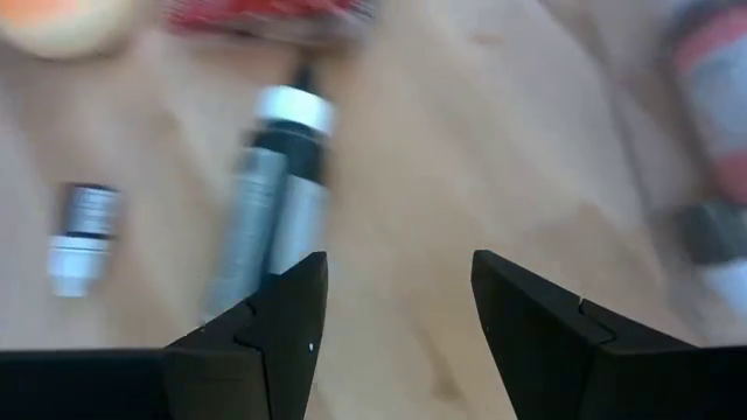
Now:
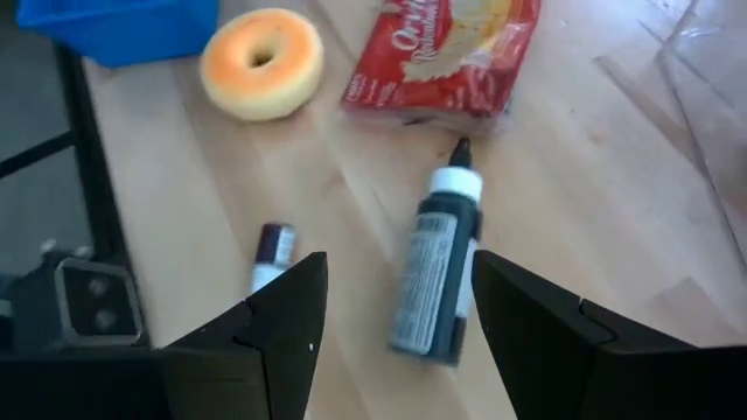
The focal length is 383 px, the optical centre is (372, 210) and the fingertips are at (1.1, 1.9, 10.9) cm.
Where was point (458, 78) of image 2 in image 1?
out of view
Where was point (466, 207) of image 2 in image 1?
[295, 138]
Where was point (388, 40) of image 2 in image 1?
out of view
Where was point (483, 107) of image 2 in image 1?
[324, 7]
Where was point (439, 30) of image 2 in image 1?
out of view
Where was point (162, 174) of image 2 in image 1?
out of view
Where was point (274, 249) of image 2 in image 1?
[79, 216]
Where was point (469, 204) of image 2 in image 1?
[302, 134]
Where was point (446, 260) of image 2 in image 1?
[269, 207]
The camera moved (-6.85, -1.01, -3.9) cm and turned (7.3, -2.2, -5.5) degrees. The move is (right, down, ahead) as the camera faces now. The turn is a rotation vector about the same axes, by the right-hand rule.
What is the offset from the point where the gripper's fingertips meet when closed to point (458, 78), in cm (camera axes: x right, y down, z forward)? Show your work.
Same point in image 1: out of view, so can't triangulate
Depth by eye ≈ 21.7 cm
Right of the camera = (x - centre x) · depth / focal length = (458 - 372) · 21.7 / 383 = 4.9 cm
Down from the camera = (y - centre y) · depth / focal length = (78 - 210) · 21.7 / 383 = -7.5 cm
Offset = (right, down, depth) - fingertips = (4.9, -7.5, 21.7) - (1.1, 1.9, 10.9) = (3.8, -9.4, 10.8) cm
Would the fingertips close on that exact spot? no
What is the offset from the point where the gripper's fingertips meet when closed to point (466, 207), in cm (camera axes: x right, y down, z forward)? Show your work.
Same point in image 1: (295, 138)
Lens distortion: small
Corrected for the turn = (295, 138) rotated by (-7.3, 2.2, 5.5) degrees = (316, 182)
Parallax in x = 316 - 466 = -150 px
Pixels from centre = 316 - 372 = -56 px
Depth = (focal length · move right - pixels from centre · move ahead) / parallax = (383 · (-6.85) - (-56) · (-3.9)) / (-150) = (-2623.55 - 218.4) / (-150) = -2841.95 / (-150) = 18.9 cm
Right of the camera = (x - centre x) · depth / focal length = (466 - 372) · 18.9 / 383 = 4.6 cm
Down from the camera = (y - centre y) · depth / focal length = (207 - 210) · 18.9 / 383 = -0.1 cm
Offset = (right, down, depth) - fingertips = (4.6, -0.1, 18.9) - (1.1, 1.9, 10.9) = (3.5, -2.0, 8.0) cm
Would the fingertips close on that exact spot? no
